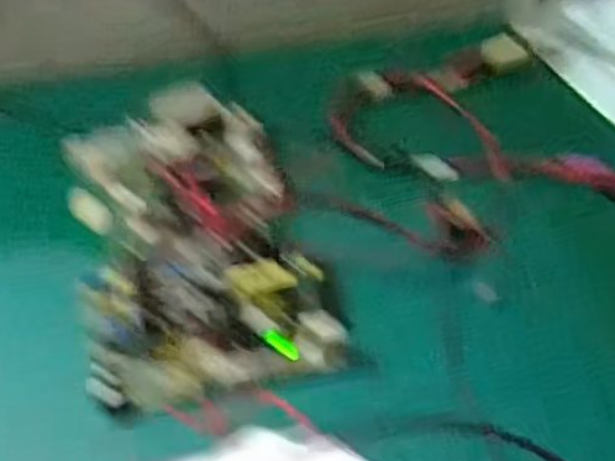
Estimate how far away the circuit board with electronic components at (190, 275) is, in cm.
41.3
